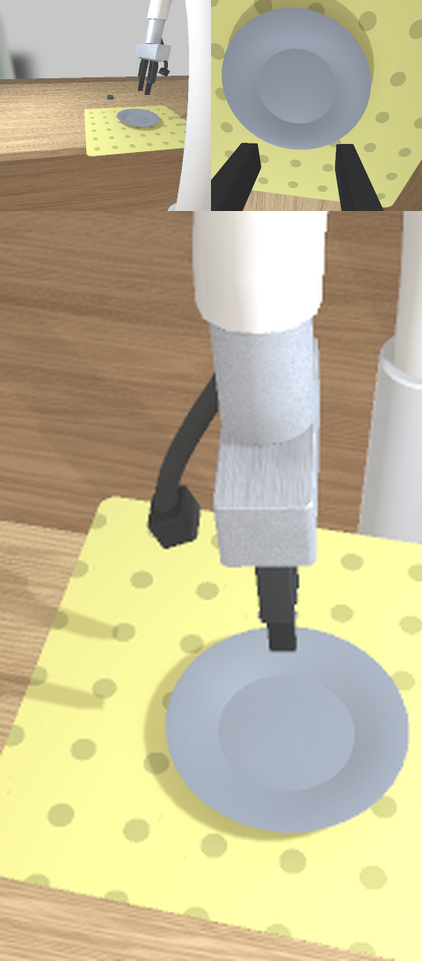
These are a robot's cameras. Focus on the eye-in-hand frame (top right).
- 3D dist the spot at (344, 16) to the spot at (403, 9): 6.0 cm
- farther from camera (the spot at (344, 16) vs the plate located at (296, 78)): the plate located at (296, 78)
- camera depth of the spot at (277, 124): 22.1 cm
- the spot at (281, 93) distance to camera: 20.4 cm
